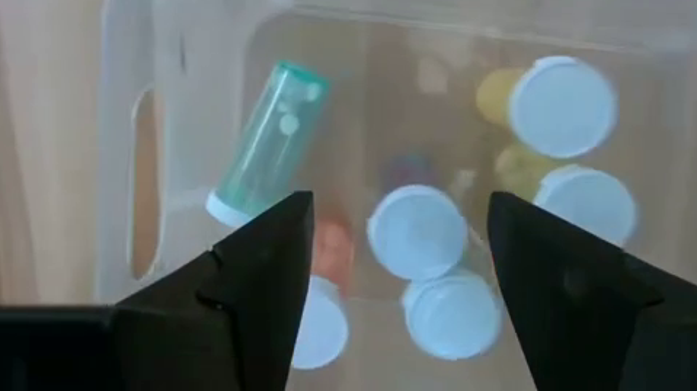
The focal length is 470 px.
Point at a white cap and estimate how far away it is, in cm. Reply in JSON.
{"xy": [562, 99], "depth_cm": 12.4}
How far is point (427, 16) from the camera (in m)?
0.185
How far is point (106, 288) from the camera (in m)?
0.207
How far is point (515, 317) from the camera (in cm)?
9.2
